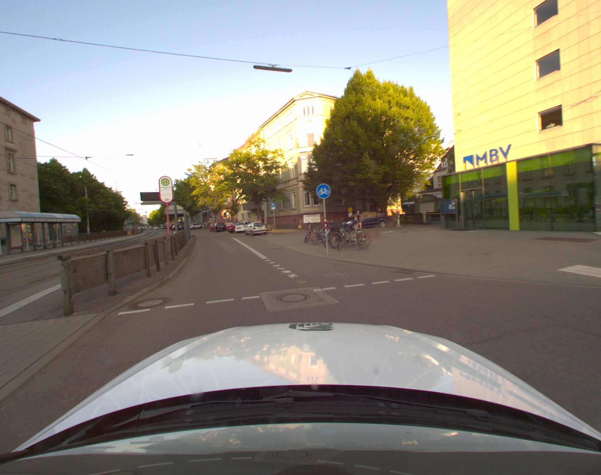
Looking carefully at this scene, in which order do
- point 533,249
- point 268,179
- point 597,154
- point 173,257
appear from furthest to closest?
1. point 268,179
2. point 597,154
3. point 173,257
4. point 533,249

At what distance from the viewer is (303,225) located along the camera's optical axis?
32.1 metres

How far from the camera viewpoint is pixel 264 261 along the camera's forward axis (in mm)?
10961

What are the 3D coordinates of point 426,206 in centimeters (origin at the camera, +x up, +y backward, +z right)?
(467, -3984, 1885)

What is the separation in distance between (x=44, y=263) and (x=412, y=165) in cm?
2805

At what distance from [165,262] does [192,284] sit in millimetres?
3313

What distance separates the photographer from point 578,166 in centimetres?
1293

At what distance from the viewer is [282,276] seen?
25.7 feet

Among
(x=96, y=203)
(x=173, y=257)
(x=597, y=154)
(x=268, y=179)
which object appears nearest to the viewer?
(x=173, y=257)

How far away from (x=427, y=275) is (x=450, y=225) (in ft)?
46.0

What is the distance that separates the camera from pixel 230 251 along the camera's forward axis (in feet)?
50.3

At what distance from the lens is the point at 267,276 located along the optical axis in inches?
309

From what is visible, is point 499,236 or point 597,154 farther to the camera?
point 597,154

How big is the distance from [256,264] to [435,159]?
21.5 m

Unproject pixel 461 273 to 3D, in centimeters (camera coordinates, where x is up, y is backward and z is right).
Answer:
(-92, -696, 416)

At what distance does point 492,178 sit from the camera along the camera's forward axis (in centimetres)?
1610

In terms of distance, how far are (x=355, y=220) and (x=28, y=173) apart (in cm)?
5290

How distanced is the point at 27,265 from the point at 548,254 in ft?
75.2

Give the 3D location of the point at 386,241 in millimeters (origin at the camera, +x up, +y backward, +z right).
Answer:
(-196, -14421, 4637)

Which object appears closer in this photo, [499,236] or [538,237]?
[538,237]

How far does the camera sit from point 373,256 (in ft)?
33.5

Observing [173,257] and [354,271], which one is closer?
[354,271]

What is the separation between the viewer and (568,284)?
562 cm
